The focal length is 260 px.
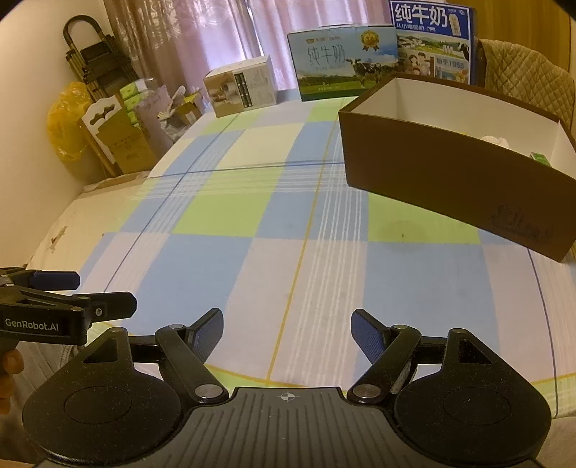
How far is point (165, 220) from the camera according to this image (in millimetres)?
434

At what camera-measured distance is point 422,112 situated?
0.436 meters

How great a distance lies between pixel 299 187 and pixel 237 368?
28.1 cm

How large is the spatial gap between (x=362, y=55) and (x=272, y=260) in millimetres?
583

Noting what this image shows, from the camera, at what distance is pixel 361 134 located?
30.8cm

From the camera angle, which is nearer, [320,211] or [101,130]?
[320,211]

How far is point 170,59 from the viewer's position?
1383 millimetres

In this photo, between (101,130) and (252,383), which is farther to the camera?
(101,130)

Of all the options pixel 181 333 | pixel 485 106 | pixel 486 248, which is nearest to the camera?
pixel 181 333

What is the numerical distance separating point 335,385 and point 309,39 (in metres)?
0.704

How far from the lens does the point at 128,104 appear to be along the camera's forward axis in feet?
4.033

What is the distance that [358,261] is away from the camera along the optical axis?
296 mm

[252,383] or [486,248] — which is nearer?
[252,383]

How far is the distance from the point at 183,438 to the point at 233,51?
1.840 meters

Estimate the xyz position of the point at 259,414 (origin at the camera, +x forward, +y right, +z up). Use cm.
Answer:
(5.0, -0.6, -3.6)

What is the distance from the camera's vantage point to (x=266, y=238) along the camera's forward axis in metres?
0.351

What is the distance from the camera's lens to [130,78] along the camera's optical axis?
1487mm

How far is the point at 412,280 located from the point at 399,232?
72 mm

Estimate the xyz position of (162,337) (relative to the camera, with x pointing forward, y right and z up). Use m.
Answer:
(0.082, -0.043, -0.030)

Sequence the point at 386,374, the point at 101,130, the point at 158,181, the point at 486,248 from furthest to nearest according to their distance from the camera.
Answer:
the point at 101,130
the point at 158,181
the point at 486,248
the point at 386,374

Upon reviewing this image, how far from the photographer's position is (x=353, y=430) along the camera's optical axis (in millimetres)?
45

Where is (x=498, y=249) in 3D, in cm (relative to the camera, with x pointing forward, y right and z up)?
(25.7, 26.0, -0.1)

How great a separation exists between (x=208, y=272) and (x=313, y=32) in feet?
1.994
